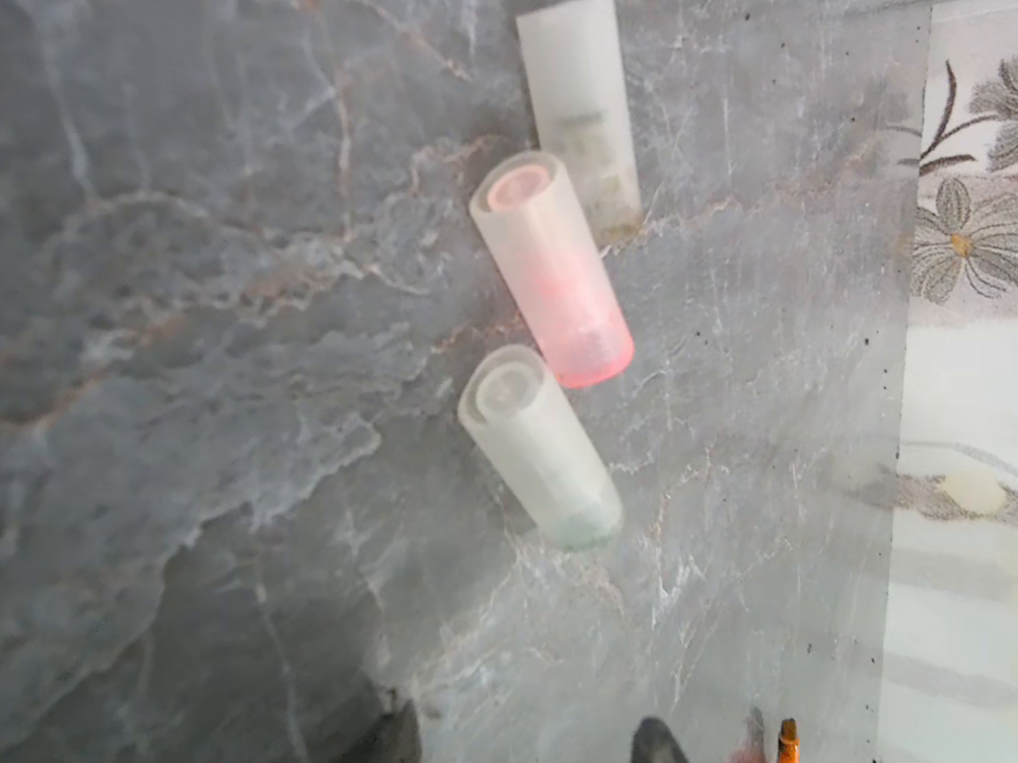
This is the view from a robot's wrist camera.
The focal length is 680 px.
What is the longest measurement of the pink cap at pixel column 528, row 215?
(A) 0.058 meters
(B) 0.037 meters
(B) 0.037 meters

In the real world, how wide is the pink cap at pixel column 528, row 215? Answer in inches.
0.6 inches

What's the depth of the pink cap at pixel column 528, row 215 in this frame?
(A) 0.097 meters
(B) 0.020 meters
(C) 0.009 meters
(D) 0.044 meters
(A) 0.097 meters

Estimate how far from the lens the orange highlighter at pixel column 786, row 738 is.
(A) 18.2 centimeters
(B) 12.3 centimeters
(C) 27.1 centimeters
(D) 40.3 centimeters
(C) 27.1 centimeters

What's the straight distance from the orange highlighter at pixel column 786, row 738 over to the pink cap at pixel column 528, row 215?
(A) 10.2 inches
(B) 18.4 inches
(A) 10.2 inches

